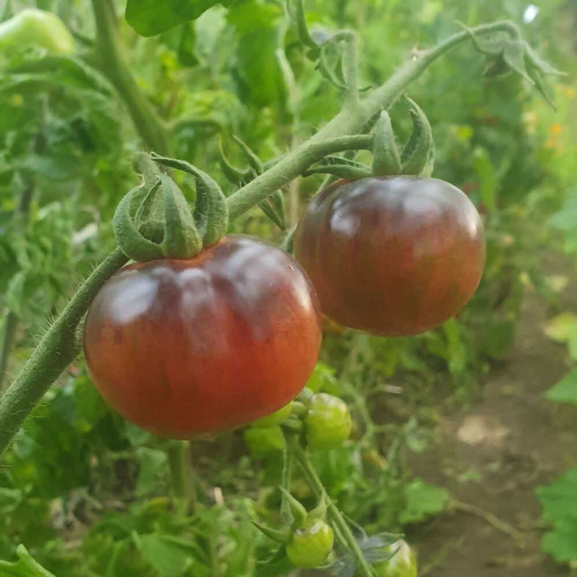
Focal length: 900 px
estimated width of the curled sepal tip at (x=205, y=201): 7 mm
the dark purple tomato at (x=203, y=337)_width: 49 mm
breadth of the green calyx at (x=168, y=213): 25 mm
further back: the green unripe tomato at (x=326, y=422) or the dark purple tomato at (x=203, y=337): the green unripe tomato
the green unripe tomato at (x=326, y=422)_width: 16 mm
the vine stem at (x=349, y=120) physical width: 7 mm
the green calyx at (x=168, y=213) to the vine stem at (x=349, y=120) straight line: 78 mm
